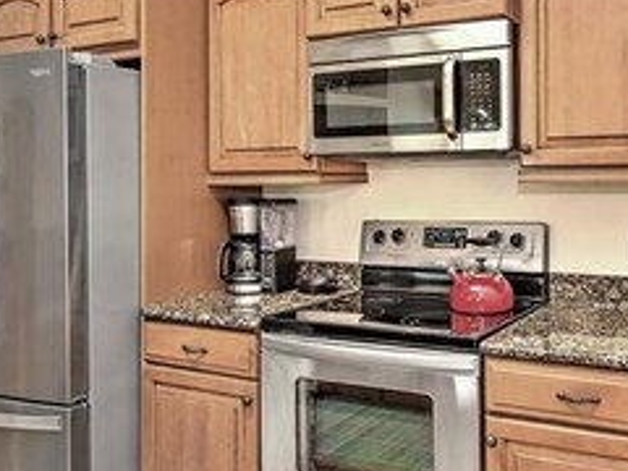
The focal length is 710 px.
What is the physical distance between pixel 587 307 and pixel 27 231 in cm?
191

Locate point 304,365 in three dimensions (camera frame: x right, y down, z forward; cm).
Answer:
(0, 39, 227)

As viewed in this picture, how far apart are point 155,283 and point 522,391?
1.52m

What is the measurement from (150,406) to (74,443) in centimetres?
25

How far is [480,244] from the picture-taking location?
253cm

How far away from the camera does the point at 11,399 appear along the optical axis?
109 inches

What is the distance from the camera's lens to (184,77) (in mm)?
2909

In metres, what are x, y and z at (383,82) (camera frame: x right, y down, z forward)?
(0.24, -0.51, 2.34)

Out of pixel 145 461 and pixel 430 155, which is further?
pixel 145 461

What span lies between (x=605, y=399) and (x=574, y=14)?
1.12 metres

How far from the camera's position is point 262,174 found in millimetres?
2847

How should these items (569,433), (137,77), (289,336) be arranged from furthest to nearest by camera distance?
(137,77) > (289,336) > (569,433)

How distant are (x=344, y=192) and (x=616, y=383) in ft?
5.07

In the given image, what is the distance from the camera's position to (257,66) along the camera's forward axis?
9.23 ft

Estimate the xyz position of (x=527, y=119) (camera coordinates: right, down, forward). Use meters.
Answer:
(0.66, -0.36, 2.09)

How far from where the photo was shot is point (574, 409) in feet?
5.69

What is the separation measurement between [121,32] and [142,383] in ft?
4.19

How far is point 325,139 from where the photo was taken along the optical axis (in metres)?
2.52

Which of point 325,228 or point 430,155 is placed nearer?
point 430,155

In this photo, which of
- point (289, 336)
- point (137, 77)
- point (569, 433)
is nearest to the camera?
point (569, 433)

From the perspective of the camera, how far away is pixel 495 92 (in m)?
2.09

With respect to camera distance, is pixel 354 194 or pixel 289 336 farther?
pixel 354 194

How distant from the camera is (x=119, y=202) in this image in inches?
107
